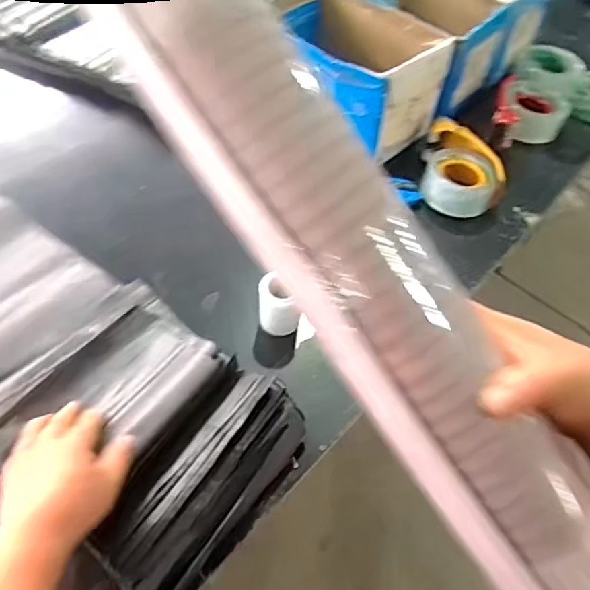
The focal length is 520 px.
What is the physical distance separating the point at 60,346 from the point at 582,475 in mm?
512

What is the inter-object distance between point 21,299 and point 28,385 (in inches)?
5.05

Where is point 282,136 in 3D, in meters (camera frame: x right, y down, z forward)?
(-0.006, -0.083, 0.270)

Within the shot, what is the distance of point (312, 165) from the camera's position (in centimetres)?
27.1

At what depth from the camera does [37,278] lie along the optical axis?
65.2cm

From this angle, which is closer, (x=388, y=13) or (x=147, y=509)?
(x=147, y=509)

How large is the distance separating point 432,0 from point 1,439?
3.136 feet

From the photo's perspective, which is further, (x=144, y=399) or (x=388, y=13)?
(x=388, y=13)

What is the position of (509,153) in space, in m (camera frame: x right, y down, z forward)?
(0.380, -0.251, 0.912)

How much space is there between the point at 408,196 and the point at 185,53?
1.824 ft

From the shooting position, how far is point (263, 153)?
0.273 m

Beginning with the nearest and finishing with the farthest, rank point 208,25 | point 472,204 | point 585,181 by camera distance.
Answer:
point 208,25 < point 472,204 < point 585,181

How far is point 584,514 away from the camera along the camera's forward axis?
0.320 m

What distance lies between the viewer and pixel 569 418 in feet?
1.036

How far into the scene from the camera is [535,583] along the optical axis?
0.309 meters

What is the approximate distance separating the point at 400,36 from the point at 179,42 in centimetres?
69.0

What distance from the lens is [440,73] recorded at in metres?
0.783

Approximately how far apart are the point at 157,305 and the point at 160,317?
0.018 metres

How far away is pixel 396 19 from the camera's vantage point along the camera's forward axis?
0.825m

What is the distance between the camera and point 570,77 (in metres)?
0.996

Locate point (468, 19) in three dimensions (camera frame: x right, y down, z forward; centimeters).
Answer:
(30.8, -49.0, 91.0)

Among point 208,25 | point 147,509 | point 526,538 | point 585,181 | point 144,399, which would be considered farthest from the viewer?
point 585,181

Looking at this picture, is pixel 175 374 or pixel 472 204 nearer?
pixel 175 374
